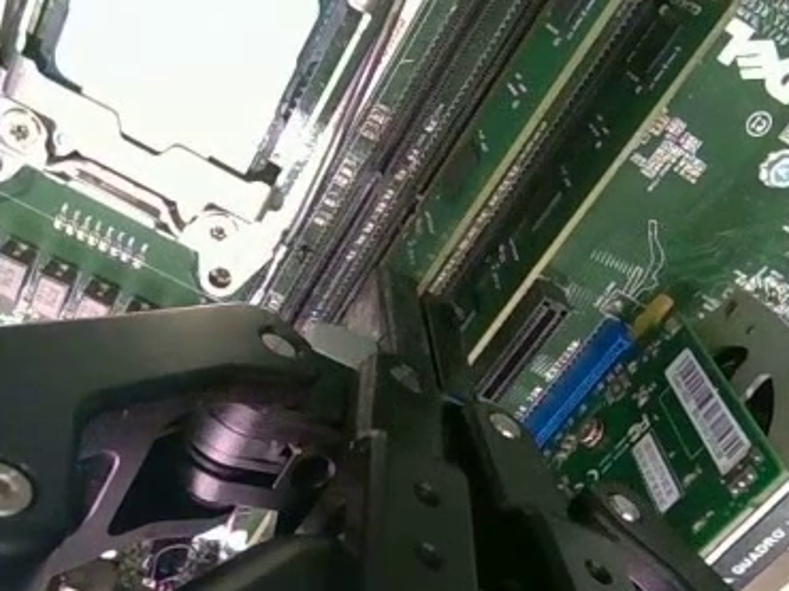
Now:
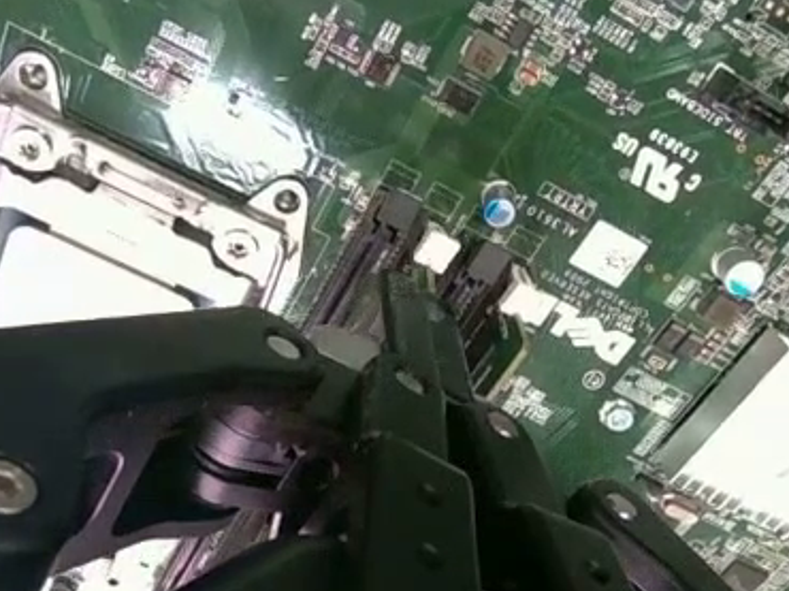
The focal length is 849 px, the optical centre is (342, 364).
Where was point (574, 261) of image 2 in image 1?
out of view
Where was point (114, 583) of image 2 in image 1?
hidden
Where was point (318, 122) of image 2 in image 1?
out of view
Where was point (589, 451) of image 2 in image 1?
[743, 217]
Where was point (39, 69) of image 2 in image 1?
out of view
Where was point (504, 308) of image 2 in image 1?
out of view
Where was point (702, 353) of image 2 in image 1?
out of view
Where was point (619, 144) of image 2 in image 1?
out of view
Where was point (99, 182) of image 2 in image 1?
out of view
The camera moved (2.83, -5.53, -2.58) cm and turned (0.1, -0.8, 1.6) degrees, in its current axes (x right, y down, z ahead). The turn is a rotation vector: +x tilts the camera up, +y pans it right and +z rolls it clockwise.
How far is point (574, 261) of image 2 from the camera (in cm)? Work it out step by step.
Match in image 1: out of view, so can't triangulate
Depth ≈ 18.3 cm
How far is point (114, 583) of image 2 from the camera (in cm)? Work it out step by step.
Match in image 1: hidden, so can't triangulate
Depth ≈ 23.9 cm
